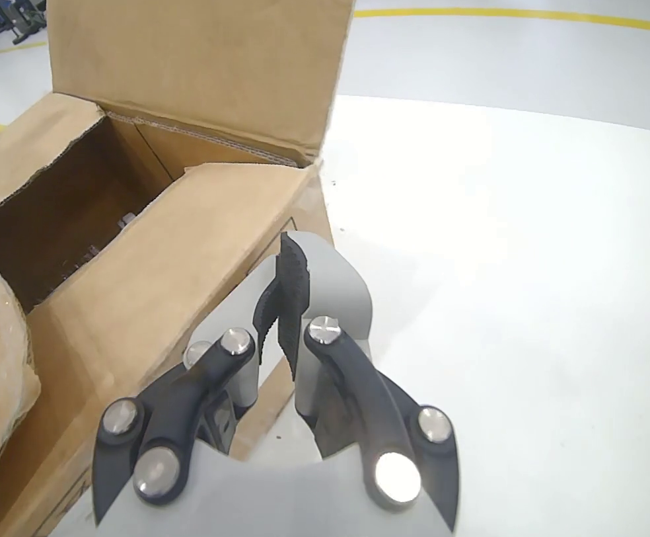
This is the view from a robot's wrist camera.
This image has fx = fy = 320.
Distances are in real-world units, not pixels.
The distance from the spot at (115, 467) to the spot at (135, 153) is 28.2 centimetres.
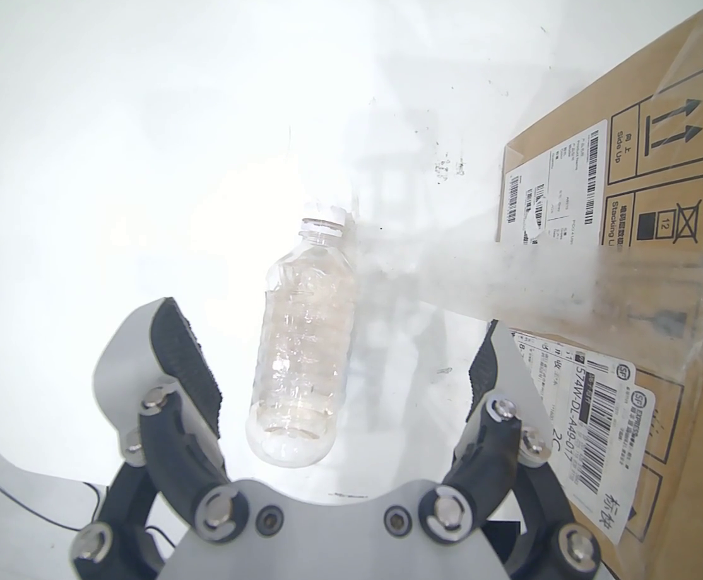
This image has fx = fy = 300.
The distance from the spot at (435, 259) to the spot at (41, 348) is 34.8 centimetres.
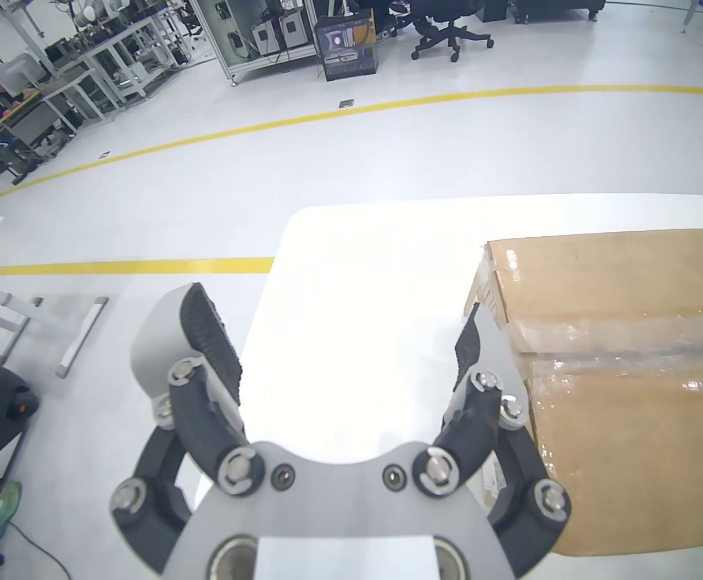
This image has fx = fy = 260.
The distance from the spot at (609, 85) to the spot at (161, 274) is 312.8 centimetres.
